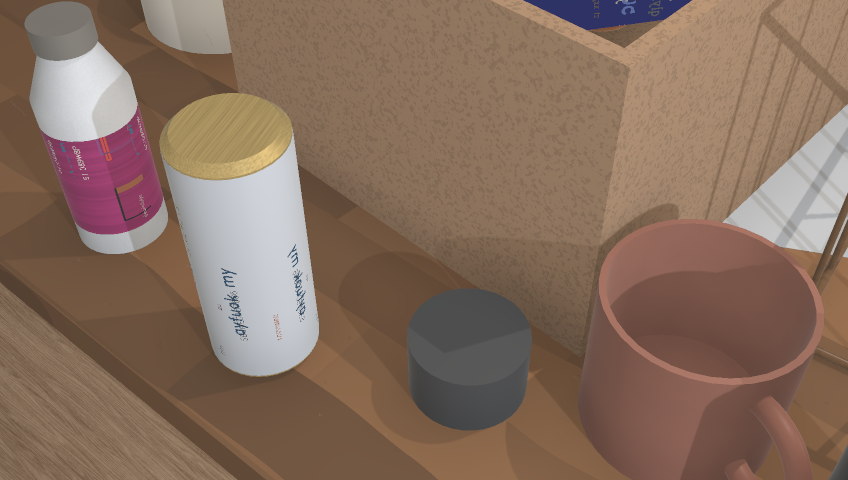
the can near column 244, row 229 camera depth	15.2 in
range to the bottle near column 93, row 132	18.2 in
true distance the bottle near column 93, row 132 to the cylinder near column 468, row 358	8.3 in
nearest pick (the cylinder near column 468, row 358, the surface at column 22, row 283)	the cylinder near column 468, row 358
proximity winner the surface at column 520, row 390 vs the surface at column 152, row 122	the surface at column 520, row 390
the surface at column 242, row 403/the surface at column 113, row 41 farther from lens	the surface at column 113, row 41
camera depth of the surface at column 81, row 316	19.2 in
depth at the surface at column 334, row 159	21.1 in
